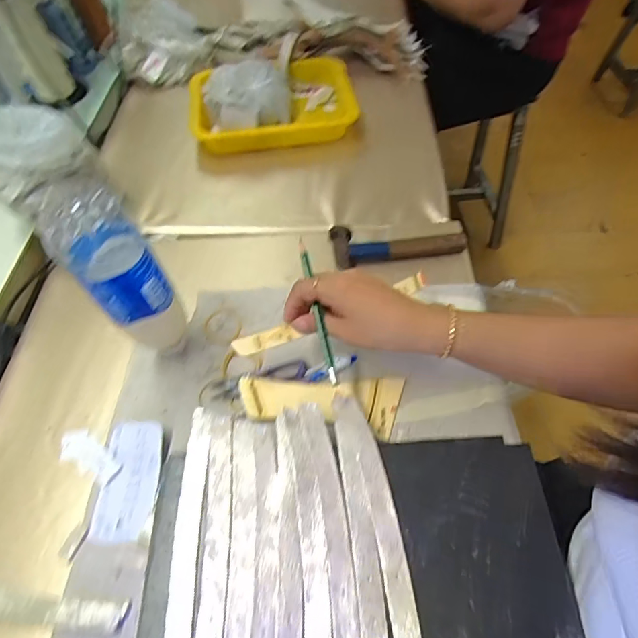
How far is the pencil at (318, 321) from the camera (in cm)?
42.2
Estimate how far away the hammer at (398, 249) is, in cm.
55.4
